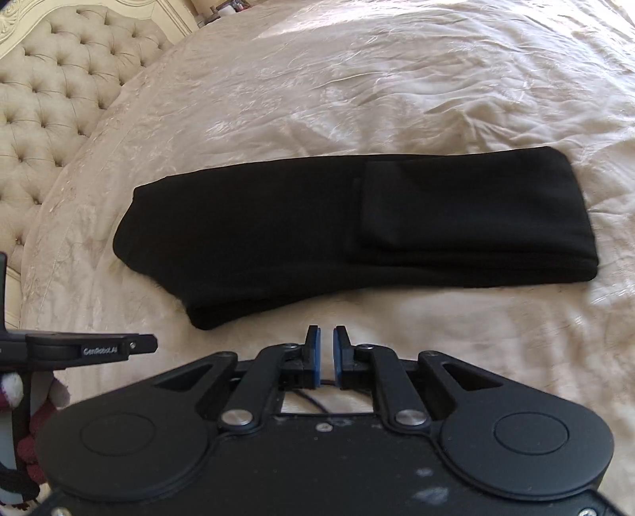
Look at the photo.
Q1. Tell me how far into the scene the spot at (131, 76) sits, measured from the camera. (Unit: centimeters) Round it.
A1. ~98cm

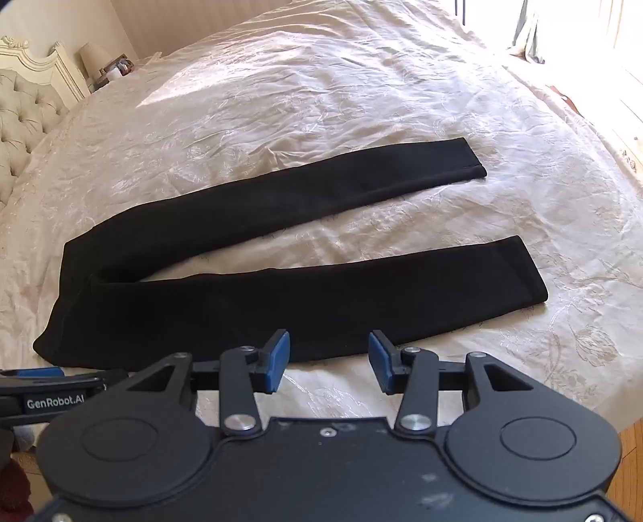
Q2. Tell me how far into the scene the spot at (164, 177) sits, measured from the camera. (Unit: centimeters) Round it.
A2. ~55cm

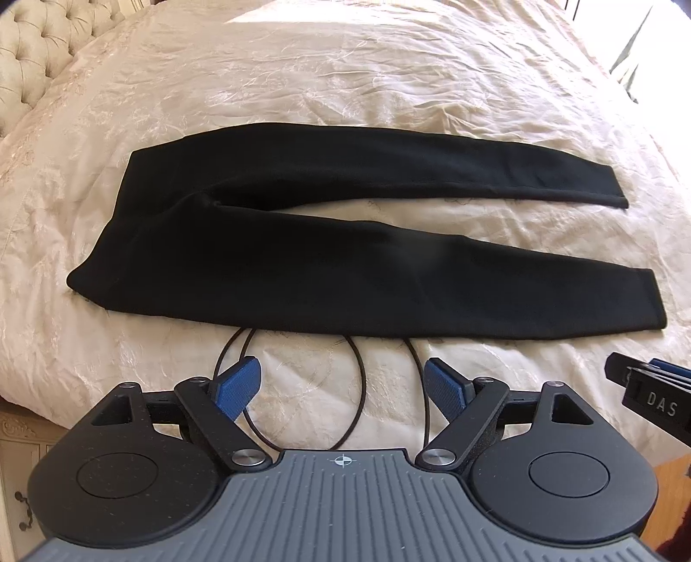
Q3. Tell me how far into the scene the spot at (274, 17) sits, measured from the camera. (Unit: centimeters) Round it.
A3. ~71cm

